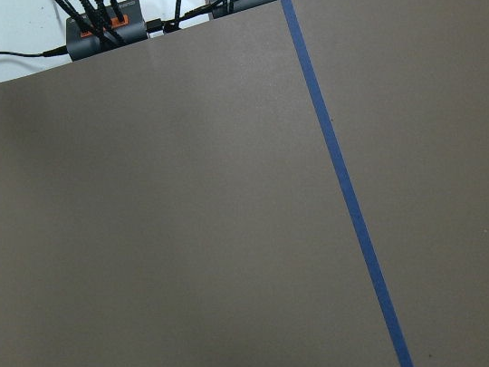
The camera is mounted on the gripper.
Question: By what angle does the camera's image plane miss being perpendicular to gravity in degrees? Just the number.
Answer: 9

